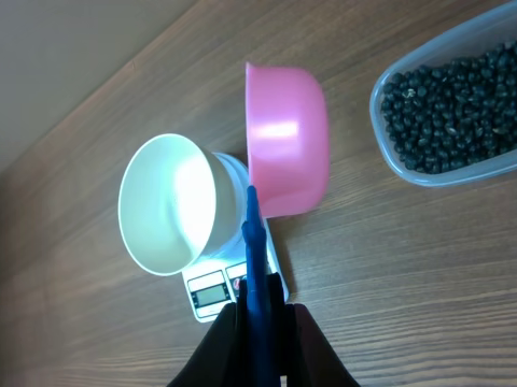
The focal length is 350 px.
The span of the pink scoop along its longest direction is 6.3 cm.
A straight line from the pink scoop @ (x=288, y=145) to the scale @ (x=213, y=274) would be 36.1 cm long.
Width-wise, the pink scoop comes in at 3.3 cm.
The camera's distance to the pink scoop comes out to 13.7 cm.
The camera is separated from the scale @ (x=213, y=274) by 46.5 cm.
